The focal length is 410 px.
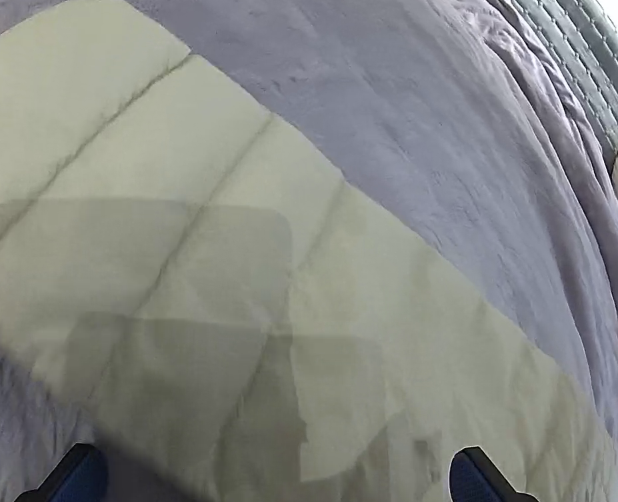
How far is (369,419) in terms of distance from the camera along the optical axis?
121 mm

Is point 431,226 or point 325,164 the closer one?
point 325,164

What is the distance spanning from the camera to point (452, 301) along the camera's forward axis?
0.563 feet

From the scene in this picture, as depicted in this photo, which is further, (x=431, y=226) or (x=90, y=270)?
(x=431, y=226)

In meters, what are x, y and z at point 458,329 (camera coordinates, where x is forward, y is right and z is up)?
(0.167, 0.065, -0.031)

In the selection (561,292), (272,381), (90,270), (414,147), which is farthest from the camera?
(561,292)

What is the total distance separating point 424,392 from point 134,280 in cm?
10.7

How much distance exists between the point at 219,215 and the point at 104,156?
0.04 meters

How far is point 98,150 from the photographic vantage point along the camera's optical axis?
0.326 feet

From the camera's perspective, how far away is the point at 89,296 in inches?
3.32

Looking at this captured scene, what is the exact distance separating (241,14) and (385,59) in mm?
123

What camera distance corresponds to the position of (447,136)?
0.27m

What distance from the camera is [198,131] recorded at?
4.91 inches

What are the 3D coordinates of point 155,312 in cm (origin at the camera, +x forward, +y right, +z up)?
(9.4, -3.7, -1.4)

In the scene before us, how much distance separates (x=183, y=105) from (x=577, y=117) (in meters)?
1.27

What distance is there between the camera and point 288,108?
0.533 feet

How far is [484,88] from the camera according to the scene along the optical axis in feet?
1.53
